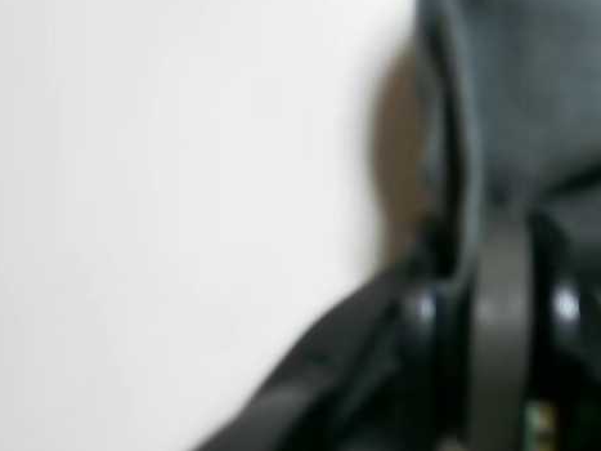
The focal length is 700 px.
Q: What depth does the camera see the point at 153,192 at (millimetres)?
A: The point at 153,192 lies at roughly 131 mm from the camera.
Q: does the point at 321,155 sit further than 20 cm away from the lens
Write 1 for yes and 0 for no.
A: 0
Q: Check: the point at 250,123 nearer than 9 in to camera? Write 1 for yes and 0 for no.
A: 1
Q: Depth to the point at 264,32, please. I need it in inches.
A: From the lens, the point at 264,32 is about 5.0 in away.
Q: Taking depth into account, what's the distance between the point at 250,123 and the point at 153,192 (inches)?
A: distance from the point at 250,123 to the point at 153,192 is roughly 0.8 in
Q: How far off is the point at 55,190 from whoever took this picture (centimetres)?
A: From where the picture was taken, the point at 55,190 is about 13.5 cm away.
